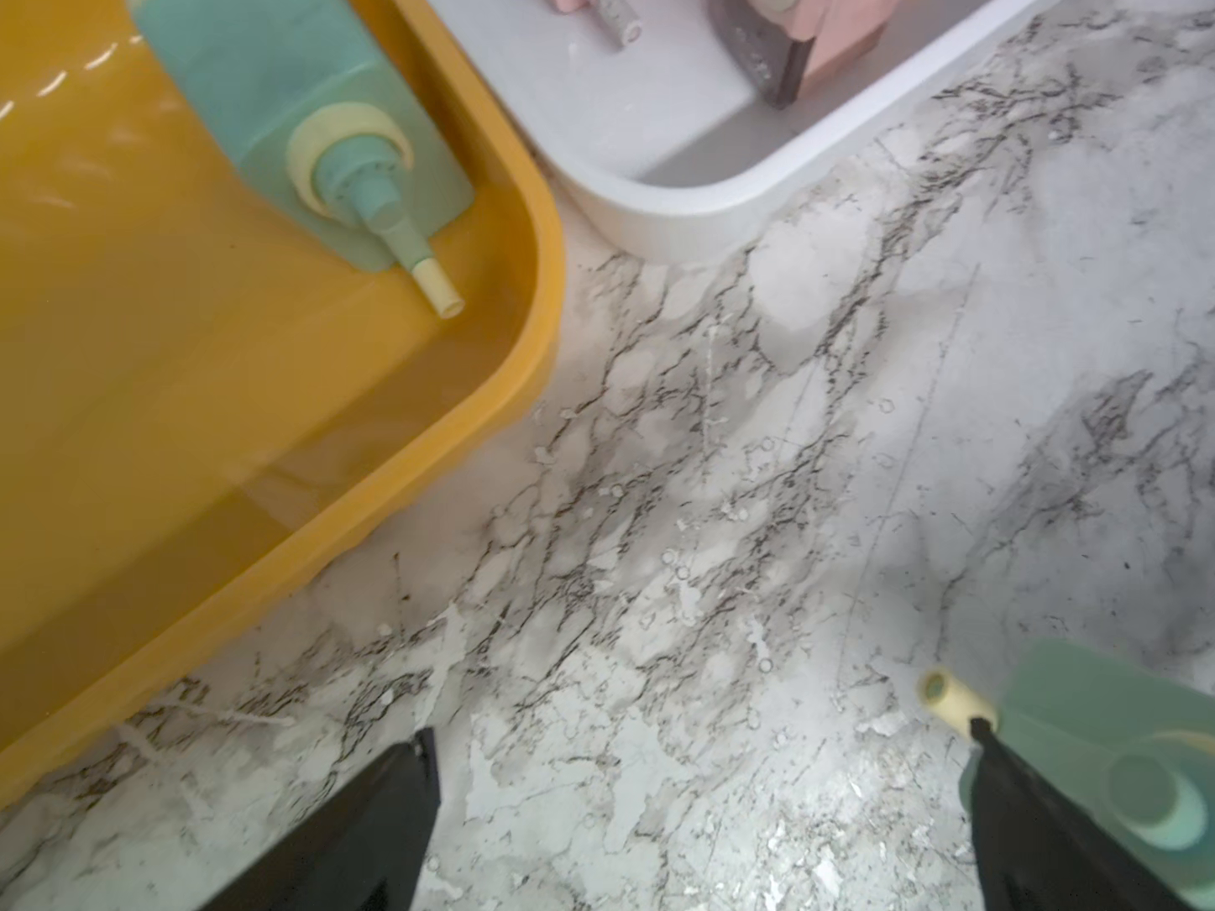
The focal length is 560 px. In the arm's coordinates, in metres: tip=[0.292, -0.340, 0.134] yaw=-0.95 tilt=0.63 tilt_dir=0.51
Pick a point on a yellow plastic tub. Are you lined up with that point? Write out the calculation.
Yellow plastic tub: at (158, 402)
Spot straight below the gripper: (663, 643)
Gap right in the image ~ -0.192 m
Gap up in the image ~ 0.086 m
Image right, in the arm's axes = (cos(yaw), sin(yaw)) = (cos(-0.95), sin(-0.95)) = (0.582, -0.813)
Image up, in the arm's axes = (-sin(yaw), cos(yaw)) = (0.813, 0.582)
Move = gap right * image right + gap up * image up = -0.192 * (0.582, -0.813) + 0.086 * (0.813, 0.582) = (-0.042, 0.206) m
Target = tip + move = (0.292, -0.340) + (-0.042, 0.206) = (0.250, -0.134) m
Length of the move = sqrt((-0.042)**2 + 0.206**2) = 0.210 m
Lined up (within 0.02 m)? 0.210 >= 0.02, so no
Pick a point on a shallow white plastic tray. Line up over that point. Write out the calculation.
Shallow white plastic tray: at (678, 160)
Spot straight below the gripper: (663, 643)
Gap right in the image ~ 0.006 m
Gap up in the image ~ 0.184 m
Image right, in the arm's axes = (cos(yaw), sin(yaw)) = (cos(-0.95), sin(-0.95)) = (0.582, -0.813)
Image up, in the arm's axes = (-sin(yaw), cos(yaw)) = (0.813, 0.582)
Move = gap right * image right + gap up * image up = 0.006 * (0.582, -0.813) + 0.184 * (0.813, 0.582) = (0.153, 0.102) m
Target = tip + move = (0.292, -0.340) + (0.153, 0.102) = (0.445, -0.238) m
Length of the move = sqrt(0.153**2 + 0.102**2) = 0.184 m
Already lined up (within 0.02 m)? 0.184 >= 0.02, so no
